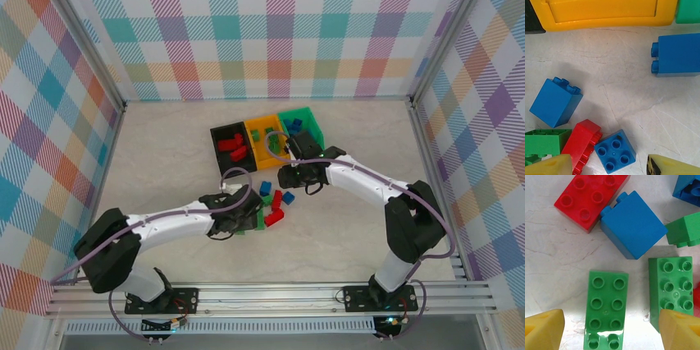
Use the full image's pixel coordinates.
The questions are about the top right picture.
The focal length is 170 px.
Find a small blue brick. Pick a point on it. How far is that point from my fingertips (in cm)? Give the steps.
Where the fingertips would meet: at (609, 163), depth ≈ 9.3 cm
Small blue brick: at (615, 151), depth ≈ 16.4 cm
Forward = object depth − fingertip depth = 16.4 − 9.3 = 7.1 cm
Right of the fingertips ≈ 0.7 cm
Down from the fingertips ≈ 1.6 cm
Straight-line distance = √(forward² + right² + down²) = √(7.1² + 0.7² + 1.6²) = 7.3 cm
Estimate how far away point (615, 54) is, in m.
0.182
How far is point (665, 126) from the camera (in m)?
0.173
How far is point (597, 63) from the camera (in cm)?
18.6
